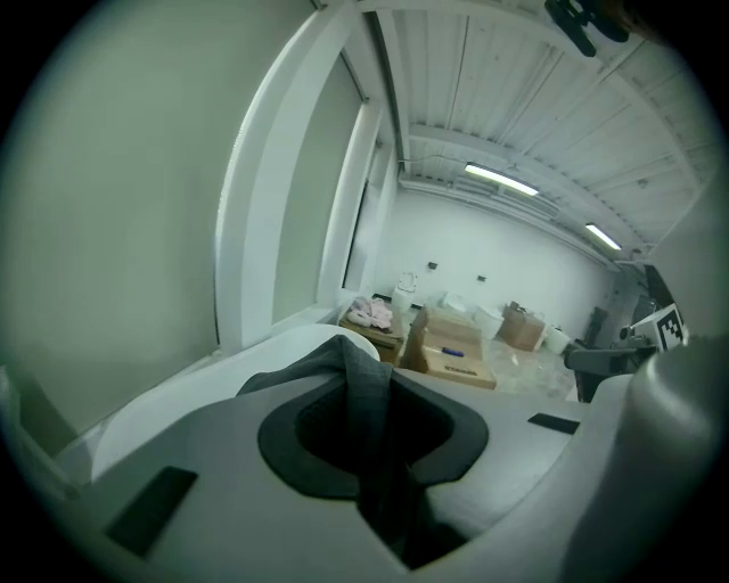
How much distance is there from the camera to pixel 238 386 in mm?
602

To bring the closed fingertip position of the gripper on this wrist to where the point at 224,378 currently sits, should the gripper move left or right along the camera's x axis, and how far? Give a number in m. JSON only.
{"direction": "left", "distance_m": 0.576}

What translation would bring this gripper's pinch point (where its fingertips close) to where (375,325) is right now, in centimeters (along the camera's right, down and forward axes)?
(6.3, 24.1, 119.0)

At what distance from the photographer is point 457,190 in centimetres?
292.5

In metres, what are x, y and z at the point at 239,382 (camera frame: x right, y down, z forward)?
(-0.560, 0.425, 0.610)

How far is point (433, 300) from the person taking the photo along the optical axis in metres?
3.810

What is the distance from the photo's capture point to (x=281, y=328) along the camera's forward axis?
3.857 feet

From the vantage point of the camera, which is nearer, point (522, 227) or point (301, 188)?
point (301, 188)

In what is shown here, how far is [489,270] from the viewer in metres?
3.401

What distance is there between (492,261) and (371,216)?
2.958 metres

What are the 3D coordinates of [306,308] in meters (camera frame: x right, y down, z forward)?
(-0.568, 0.207, 1.610)

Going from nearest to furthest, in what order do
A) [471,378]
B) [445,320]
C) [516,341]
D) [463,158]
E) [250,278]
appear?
[250,278], [471,378], [445,320], [463,158], [516,341]

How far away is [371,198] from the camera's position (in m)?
2.290

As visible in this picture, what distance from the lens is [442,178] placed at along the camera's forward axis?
126.63 inches

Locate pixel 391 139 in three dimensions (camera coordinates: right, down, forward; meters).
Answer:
(0.353, -2.062, 1.976)

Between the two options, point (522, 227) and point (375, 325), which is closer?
point (375, 325)

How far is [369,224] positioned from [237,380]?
89.59 inches

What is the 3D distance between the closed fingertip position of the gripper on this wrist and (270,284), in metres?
0.876

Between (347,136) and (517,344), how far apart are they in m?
4.409

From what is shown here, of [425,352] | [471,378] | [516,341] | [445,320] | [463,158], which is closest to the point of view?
[471,378]

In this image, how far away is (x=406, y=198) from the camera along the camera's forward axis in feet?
11.570

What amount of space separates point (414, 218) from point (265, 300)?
3.542 metres

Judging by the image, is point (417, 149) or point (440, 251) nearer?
point (417, 149)

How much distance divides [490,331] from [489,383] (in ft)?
8.567

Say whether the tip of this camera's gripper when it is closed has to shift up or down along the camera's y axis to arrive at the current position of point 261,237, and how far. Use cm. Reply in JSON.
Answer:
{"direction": "up", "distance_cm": 27.2}

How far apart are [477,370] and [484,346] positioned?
2.051 meters

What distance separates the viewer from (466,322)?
151.5 centimetres
